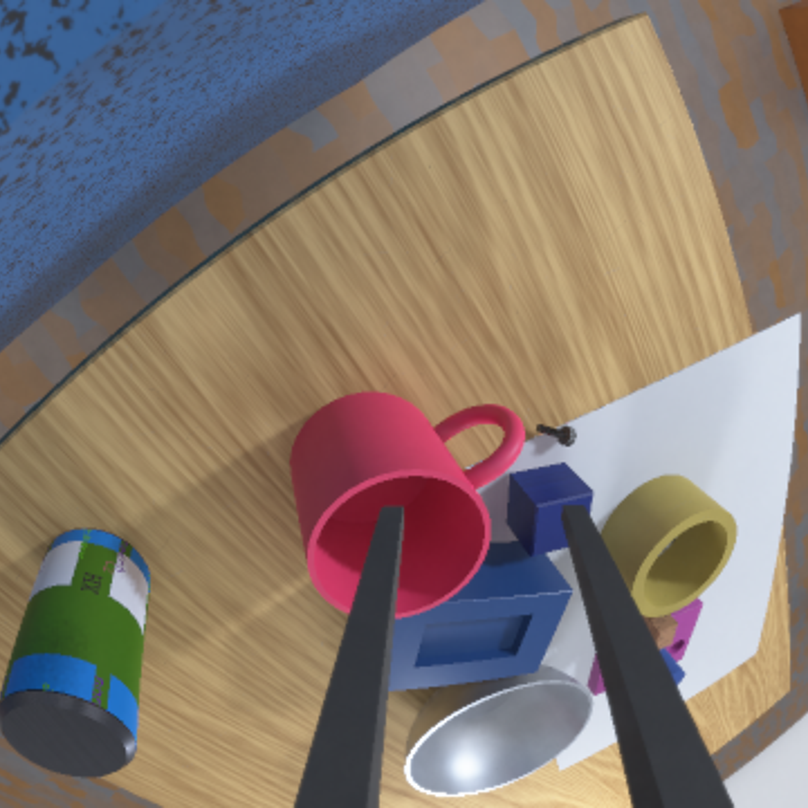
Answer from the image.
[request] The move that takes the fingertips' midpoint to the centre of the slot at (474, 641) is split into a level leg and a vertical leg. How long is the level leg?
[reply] roughly 18 cm
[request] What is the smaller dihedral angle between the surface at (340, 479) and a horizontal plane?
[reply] roughly 90 degrees
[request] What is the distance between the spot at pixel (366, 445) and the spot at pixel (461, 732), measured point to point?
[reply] roughly 33 cm
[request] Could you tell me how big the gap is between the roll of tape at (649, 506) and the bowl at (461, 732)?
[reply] roughly 7 cm
